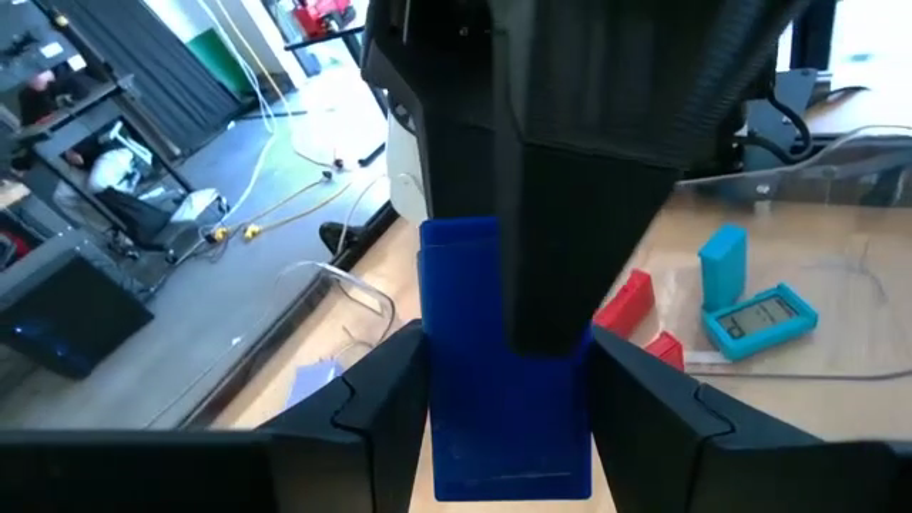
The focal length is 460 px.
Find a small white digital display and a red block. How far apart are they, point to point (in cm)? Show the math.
Small white digital display: pixel (764, 314), depth ≈ 31.8 cm
Red block: pixel (622, 314), depth ≈ 34.4 cm
Offset across the image ≈ 9.1 cm
Depth offset = 34.4 - 31.8 = 2.6 cm
Straight-line distance = √(offset across the image² + depth offset²) = √(9.1² + 2.6²) = 9.5 cm
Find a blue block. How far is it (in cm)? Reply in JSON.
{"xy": [723, 251], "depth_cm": 30.1}
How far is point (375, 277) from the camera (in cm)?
55.3
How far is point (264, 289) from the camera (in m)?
2.323
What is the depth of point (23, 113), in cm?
265.3
